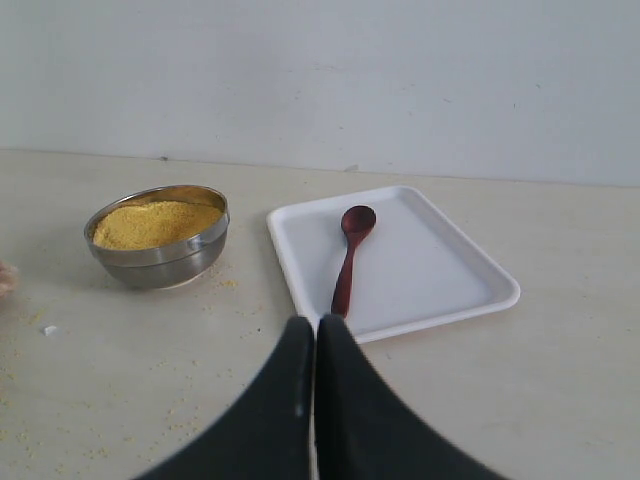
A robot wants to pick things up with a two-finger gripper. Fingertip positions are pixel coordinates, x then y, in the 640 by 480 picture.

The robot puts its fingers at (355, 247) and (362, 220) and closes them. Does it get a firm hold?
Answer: No

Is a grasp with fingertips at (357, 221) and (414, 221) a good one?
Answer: No

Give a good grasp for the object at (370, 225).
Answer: [[332, 234], [385, 232]]

